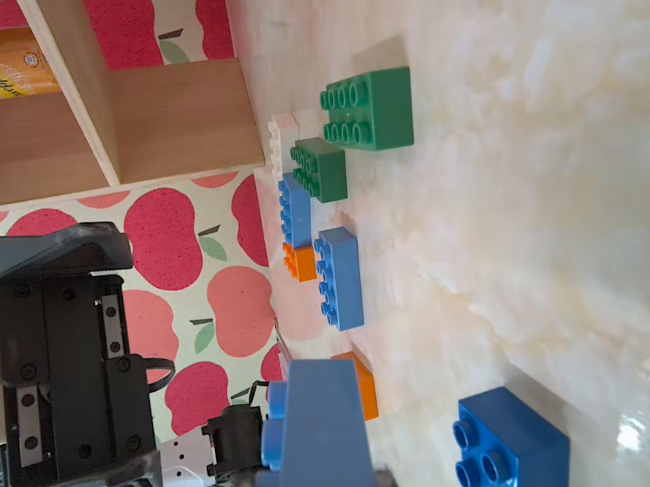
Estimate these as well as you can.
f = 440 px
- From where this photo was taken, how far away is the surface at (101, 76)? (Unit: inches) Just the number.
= 23.8
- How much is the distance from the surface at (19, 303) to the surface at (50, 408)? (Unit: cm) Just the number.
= 5.0
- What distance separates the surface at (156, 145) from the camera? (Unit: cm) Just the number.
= 62.9
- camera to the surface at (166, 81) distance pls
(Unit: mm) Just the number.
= 674
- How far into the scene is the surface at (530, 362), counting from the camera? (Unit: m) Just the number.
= 0.148
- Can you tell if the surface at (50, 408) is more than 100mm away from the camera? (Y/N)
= Y
